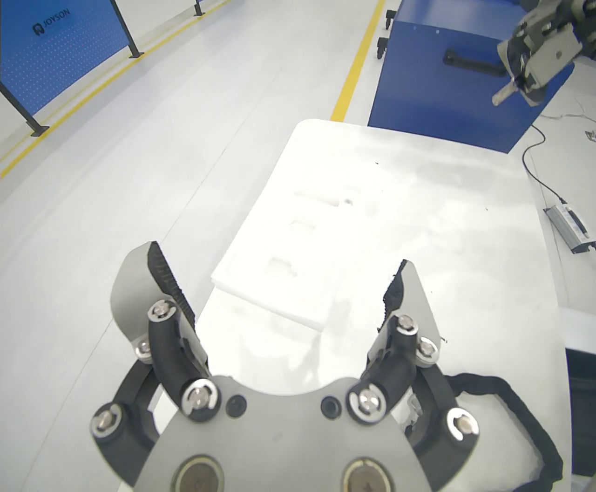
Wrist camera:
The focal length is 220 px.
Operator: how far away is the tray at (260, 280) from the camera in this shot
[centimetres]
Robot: Close to 36.5 cm.
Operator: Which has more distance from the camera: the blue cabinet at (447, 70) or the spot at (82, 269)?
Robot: The spot at (82, 269), it's more distant.
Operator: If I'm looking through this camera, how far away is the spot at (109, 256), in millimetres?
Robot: I'd say 1146 mm.
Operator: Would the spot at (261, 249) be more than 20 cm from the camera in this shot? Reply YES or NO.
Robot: YES
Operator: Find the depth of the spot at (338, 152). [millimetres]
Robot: 565 mm, roughly.
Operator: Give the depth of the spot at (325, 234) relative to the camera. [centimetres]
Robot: Depth: 40.8 cm.
